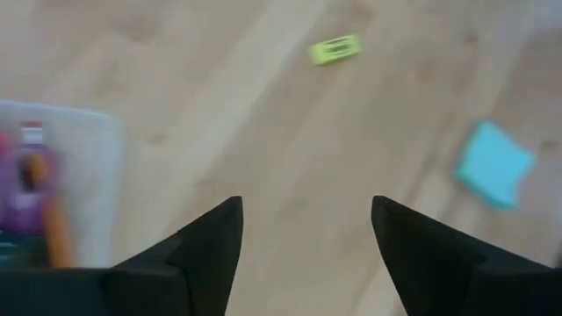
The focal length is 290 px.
- the tray at (65, 188) left or right of hand: left
- the tray at (65, 188) distance from lens: 220 mm
